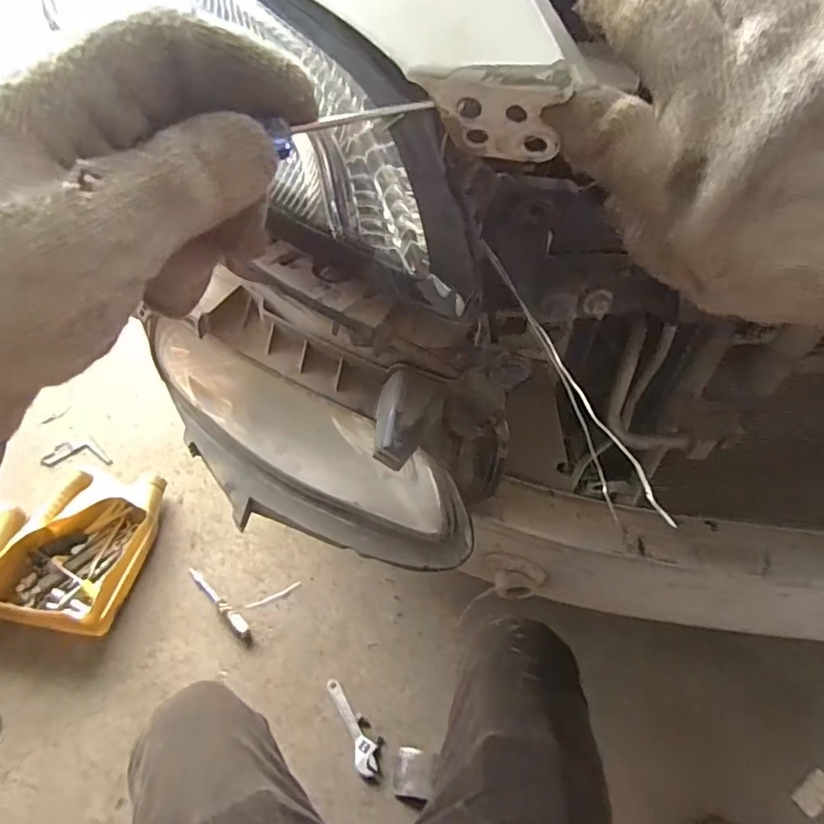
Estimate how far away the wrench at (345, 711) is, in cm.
84.4
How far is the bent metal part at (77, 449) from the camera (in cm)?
115.8
